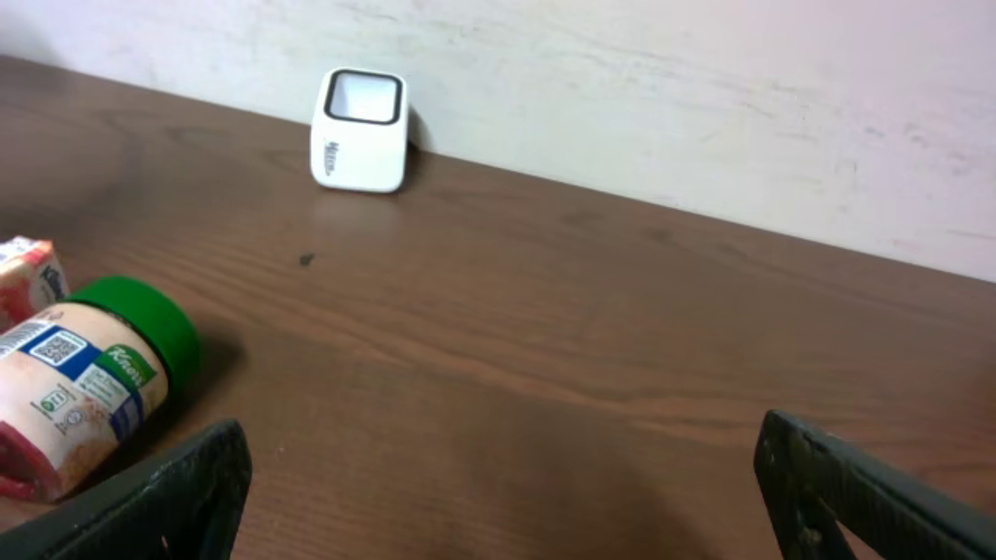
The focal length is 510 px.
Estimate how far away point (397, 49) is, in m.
0.547
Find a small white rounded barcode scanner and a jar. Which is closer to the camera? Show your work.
Small white rounded barcode scanner: pixel (361, 106), depth ≈ 49.5 cm
Jar: pixel (98, 357), depth ≈ 21.0 cm
Compare the depths: 21.0 < 49.5
Closer: jar
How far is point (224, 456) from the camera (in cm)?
8.7
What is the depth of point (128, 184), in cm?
43.9
